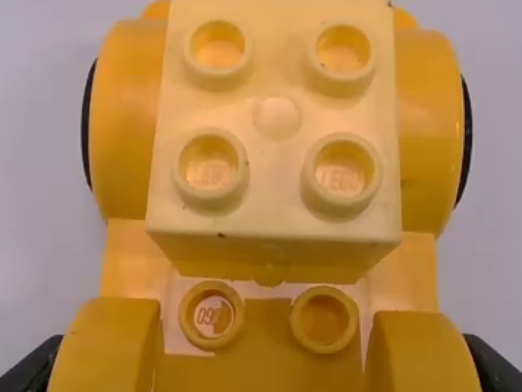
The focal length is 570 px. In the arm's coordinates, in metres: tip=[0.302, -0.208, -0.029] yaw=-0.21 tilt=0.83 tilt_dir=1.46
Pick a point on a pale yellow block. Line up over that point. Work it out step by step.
Pale yellow block: pixel (276, 113)
Where the gripper would land: (254, 370)
Error right in the image ≈ 0.007 m
Error up in the image ≈ 0.031 m
Image right, in the arm's axes = (cos(yaw), sin(yaw)) = (cos(-0.21), sin(-0.21)) = (0.978, -0.208)
Image up, in the arm's axes = (-sin(yaw), cos(yaw)) = (0.208, 0.978)
Move = error right * image right + error up * image up = 0.007 * (0.978, -0.208) + 0.031 * (0.208, 0.978) = (0.013, 0.029) m
Target = tip + move = (0.302, -0.208) + (0.013, 0.029) = (0.315, -0.179) m
Distance to move = sqrt(0.013^2 + 0.029^2) = 0.032 m
Lined up already (within 0.02 m)? 0.032 >= 0.02, so no
